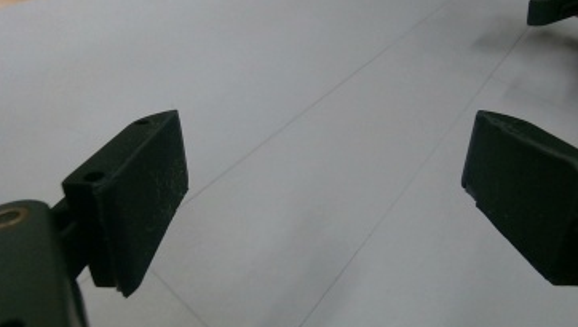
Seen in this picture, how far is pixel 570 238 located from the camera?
0.218ft

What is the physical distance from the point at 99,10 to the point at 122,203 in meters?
0.34

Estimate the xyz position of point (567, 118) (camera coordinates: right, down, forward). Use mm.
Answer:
(229, -37, 272)

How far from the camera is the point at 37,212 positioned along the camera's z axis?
0.07 meters

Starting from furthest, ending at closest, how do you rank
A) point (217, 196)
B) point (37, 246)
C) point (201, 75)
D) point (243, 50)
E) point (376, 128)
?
point (243, 50)
point (201, 75)
point (376, 128)
point (217, 196)
point (37, 246)

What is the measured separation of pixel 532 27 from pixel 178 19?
15.28 inches

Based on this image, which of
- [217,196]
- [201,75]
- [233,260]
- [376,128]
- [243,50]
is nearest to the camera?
[233,260]

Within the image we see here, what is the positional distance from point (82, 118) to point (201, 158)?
0.09 meters

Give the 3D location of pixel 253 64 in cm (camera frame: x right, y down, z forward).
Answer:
(-3.0, -8.3, 29.0)

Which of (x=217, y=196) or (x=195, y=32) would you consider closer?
(x=217, y=196)

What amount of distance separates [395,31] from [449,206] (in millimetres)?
219

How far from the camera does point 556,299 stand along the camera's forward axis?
0.560ft

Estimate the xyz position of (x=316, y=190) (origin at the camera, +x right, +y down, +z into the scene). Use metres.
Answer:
(0.017, 0.016, 0.206)

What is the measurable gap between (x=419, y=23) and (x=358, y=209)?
26.7 cm

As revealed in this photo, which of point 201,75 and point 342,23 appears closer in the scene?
point 201,75

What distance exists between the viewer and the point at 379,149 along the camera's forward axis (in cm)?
23.3

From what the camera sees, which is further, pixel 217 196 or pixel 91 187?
pixel 217 196

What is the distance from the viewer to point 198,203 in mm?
194

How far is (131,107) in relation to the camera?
0.797ft

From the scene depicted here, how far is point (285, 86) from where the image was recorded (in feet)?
0.89

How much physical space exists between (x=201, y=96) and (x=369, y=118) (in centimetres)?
12.5

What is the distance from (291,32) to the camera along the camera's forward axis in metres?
0.33

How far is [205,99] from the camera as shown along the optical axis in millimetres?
255
